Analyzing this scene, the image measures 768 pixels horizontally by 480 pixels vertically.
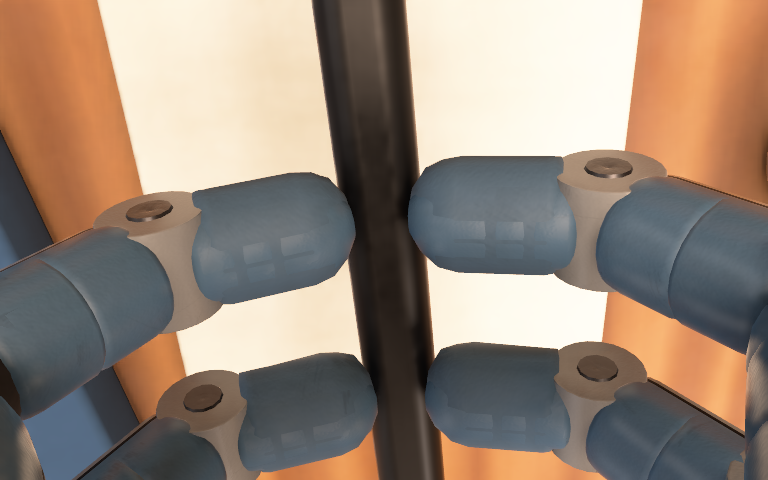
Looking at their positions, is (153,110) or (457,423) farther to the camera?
(153,110)

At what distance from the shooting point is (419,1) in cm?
20.4

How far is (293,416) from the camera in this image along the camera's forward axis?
4.67 inches

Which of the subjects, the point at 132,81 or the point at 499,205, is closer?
the point at 499,205

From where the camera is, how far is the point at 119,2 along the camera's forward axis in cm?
20.3

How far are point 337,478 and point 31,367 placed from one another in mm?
244

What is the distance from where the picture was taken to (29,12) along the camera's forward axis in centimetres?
21.1

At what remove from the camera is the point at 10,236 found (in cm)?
22.1

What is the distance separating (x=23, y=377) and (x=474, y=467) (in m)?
0.253

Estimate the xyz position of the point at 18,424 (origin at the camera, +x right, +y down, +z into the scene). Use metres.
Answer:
(-0.036, 0.018, 0.070)

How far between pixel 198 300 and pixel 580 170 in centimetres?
5.9

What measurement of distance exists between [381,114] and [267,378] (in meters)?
0.050

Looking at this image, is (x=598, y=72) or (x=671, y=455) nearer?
(x=671, y=455)

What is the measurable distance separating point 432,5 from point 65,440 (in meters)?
0.200

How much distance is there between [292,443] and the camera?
0.119 m

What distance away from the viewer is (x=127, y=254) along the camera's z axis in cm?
9.3

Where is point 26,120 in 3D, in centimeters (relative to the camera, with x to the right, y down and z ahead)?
(-11.6, -3.9, 22.7)

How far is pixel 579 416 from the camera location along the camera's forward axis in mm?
115

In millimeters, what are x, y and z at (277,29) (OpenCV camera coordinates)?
(-32, -62, 207)

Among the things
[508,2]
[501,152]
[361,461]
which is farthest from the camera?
[361,461]

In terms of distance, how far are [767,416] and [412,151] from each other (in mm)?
65

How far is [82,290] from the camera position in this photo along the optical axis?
0.289 ft

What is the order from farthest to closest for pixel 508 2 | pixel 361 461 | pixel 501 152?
1. pixel 361 461
2. pixel 501 152
3. pixel 508 2
